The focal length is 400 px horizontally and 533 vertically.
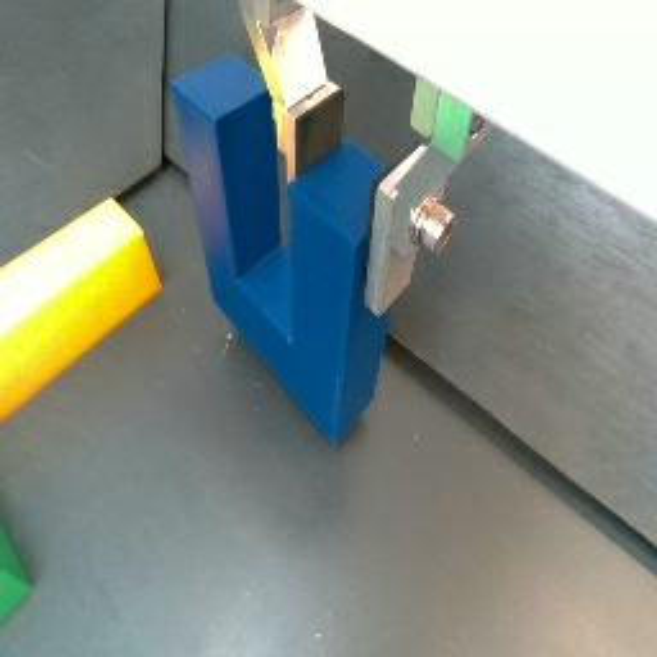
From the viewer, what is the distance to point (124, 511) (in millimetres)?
191

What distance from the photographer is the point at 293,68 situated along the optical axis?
0.14 m

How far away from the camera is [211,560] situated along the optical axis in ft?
0.59

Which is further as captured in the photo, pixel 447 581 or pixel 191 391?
pixel 191 391

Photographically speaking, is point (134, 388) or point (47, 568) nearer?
point (47, 568)

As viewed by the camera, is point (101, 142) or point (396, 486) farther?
point (101, 142)

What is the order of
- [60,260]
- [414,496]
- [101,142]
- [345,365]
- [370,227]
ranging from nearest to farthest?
[370,227]
[345,365]
[414,496]
[60,260]
[101,142]

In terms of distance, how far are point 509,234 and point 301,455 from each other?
0.14m

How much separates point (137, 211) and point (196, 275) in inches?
2.97

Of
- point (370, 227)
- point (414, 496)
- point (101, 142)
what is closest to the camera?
point (370, 227)

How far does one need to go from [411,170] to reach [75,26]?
0.957 feet

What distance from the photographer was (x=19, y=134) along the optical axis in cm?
26.5

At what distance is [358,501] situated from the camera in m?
0.19

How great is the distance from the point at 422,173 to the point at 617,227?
0.12m

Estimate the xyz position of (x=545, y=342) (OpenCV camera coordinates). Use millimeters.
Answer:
(110, 4, 195)

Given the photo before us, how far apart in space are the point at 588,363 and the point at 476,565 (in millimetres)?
88

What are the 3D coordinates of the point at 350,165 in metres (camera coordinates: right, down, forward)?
(0.011, -0.047, 0.153)

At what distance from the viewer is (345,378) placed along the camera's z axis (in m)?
0.18

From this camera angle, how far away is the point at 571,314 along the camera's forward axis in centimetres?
19.1

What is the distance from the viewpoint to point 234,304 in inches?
9.11

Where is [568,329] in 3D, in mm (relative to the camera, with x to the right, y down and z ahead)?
(119, -1, 191)

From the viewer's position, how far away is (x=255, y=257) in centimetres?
22.1

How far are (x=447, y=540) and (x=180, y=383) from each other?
0.501 feet
